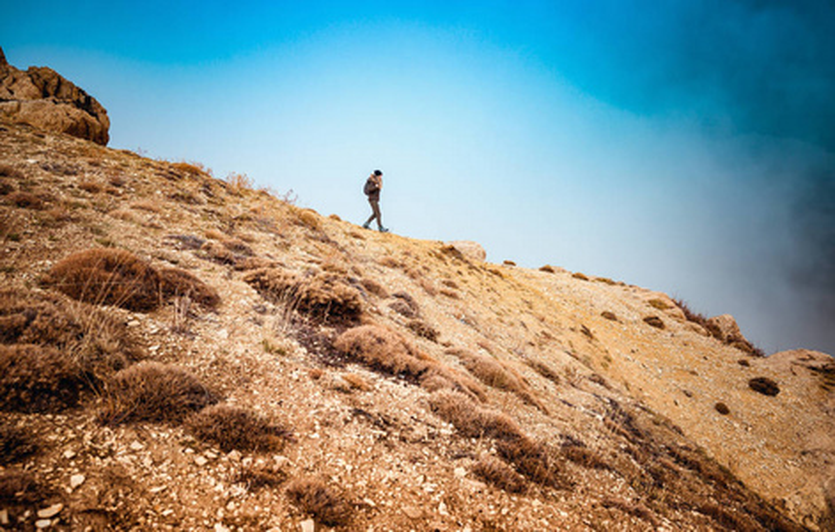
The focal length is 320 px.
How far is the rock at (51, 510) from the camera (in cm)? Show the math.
Opposite edges: (36, 516), (63, 506)
Physical span ≈ 21.4 cm
Apparent span = √((63 − 36)² + (516 − 506)²) = 29 px
Depth = focal length × physical span / apparent span = 320 × 21.4 / 29 = 236.1 cm
